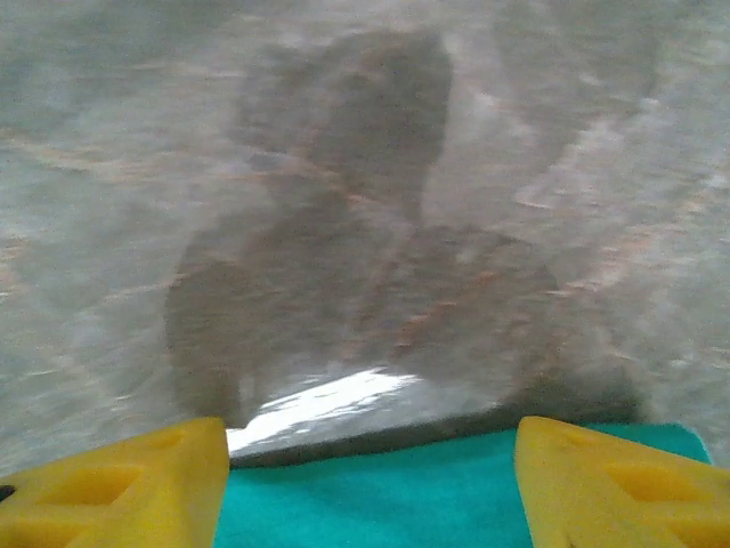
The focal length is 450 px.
Now find how far the point at <663, 48> is from the point at <329, 418>. Answer in inches. Answer in a sentence.
I get 4 inches.

What depth does the camera see the point at <177, 457> at in inches? Answer in a sentence.
Its depth is about 3 inches.

Of the two, the point at <329, 418> and the point at <585, 516>, which one is farther back? Answer in a sentence.
The point at <329, 418> is the farther one.

What's the z-distance of the point at <299, 187> from the camera in inches? Answer in a sentence.
The point at <299, 187> sits about 3 inches away.

At what distance from the camera does the point at <663, 48> appear in inches? Tell me briefly.
About 3 inches.

